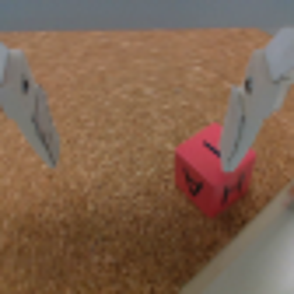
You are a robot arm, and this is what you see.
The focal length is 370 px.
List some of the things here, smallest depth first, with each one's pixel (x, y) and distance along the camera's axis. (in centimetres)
- red letter cube: [201, 176]; 20.5 cm
- white tray: [260, 260]; 27.3 cm

